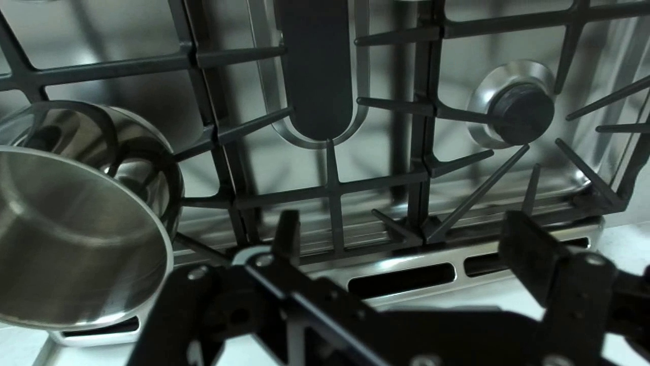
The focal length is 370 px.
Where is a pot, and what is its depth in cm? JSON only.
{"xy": [84, 249], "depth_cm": 36.1}
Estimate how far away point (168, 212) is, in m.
0.301
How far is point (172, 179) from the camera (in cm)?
32.4
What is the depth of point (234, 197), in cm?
40.0
